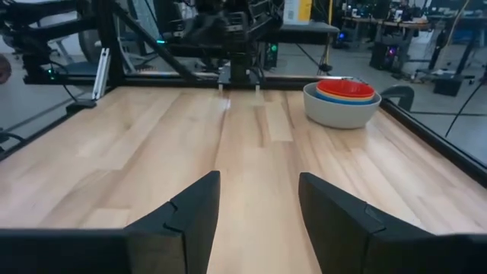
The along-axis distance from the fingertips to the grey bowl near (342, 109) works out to 370 millimetres.
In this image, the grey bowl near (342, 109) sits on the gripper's right.
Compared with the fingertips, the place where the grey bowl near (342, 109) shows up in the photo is higher.
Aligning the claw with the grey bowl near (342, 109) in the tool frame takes 185 millimetres right and 61 millimetres down.
